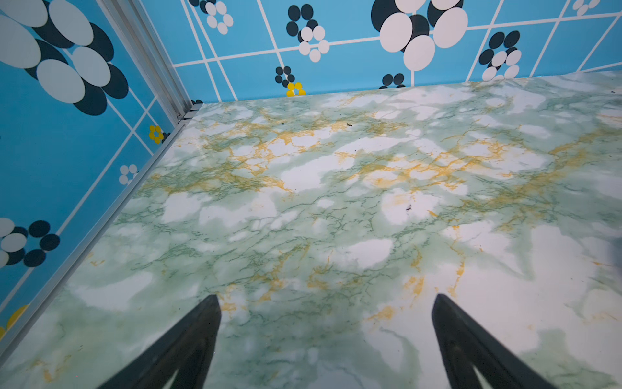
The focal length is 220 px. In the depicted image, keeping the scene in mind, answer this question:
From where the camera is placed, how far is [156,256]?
206 mm

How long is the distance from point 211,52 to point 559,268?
0.531 metres

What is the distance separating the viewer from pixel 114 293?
0.186 m

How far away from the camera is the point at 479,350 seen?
66 mm

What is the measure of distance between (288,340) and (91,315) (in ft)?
0.540

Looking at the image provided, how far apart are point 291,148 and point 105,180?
276 millimetres

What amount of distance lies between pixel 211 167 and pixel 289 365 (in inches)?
9.19

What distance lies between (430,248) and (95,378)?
0.260 metres

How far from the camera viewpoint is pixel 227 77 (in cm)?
42.3

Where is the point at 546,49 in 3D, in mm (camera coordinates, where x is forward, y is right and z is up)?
(394, 402, 221)

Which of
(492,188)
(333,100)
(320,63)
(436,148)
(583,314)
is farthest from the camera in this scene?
(320,63)

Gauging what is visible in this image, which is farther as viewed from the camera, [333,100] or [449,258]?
[333,100]

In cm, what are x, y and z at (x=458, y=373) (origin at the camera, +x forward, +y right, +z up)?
(7.8, 4.8, -6.5)

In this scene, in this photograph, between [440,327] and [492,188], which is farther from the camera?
[492,188]

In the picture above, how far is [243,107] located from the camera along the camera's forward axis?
15.50 inches

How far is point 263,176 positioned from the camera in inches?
10.53

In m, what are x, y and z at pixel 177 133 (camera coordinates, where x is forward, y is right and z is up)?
(0.384, -0.262, 0.078)

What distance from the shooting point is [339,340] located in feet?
0.495

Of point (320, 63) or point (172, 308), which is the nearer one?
point (172, 308)

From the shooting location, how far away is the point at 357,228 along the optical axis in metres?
0.209

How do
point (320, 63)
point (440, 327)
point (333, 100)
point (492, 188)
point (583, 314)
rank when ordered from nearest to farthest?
point (440, 327), point (583, 314), point (492, 188), point (333, 100), point (320, 63)

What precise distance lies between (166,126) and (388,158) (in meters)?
0.429

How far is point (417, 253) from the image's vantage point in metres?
0.187
